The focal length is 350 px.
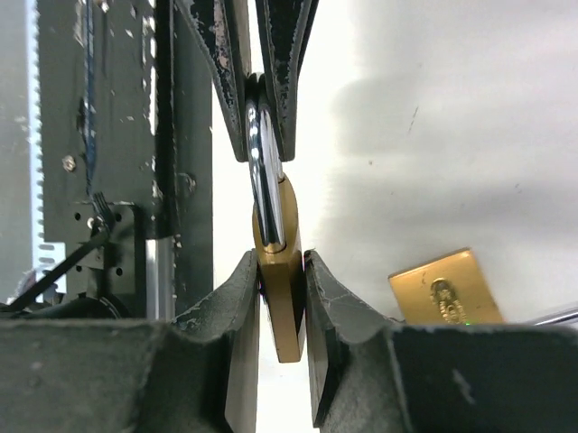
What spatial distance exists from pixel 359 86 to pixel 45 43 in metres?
0.255

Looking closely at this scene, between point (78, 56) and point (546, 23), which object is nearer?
point (546, 23)

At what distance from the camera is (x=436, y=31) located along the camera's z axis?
192 millimetres

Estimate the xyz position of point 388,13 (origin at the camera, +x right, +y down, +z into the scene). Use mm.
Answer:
(57, -117, 200)

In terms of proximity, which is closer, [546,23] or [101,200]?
[546,23]

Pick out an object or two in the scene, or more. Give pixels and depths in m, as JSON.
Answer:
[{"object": "shackle", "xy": [261, 180], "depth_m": 0.105}]

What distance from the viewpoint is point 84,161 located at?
0.885 feet

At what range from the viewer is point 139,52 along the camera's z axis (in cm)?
25.4

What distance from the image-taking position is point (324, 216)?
21.7 centimetres

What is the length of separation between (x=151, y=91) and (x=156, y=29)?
0.044 metres

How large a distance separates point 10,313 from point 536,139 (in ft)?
0.937

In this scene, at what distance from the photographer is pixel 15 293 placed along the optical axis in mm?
305

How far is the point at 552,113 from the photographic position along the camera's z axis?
17.6 cm

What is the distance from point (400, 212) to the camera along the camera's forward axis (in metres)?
0.202

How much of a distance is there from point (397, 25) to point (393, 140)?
0.212ft

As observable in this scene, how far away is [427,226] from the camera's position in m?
0.198

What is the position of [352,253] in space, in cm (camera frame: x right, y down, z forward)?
(3.8, 2.1, 21.2)

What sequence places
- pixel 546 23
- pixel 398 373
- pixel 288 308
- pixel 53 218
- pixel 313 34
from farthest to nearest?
pixel 53 218 → pixel 313 34 → pixel 546 23 → pixel 288 308 → pixel 398 373
